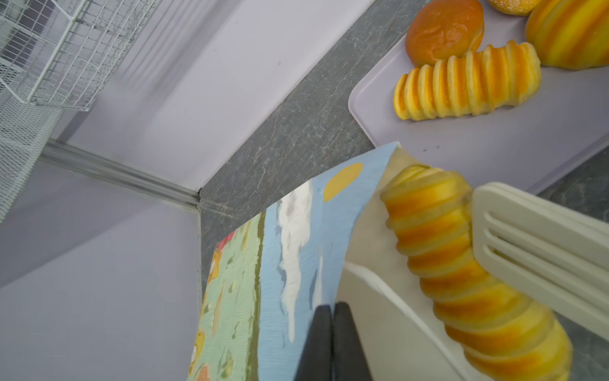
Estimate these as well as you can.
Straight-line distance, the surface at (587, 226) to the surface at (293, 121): 0.460 m.
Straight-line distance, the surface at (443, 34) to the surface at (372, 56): 0.146 m.
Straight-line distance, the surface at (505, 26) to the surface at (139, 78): 0.585 m.
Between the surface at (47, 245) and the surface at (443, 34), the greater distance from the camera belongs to the surface at (47, 245).
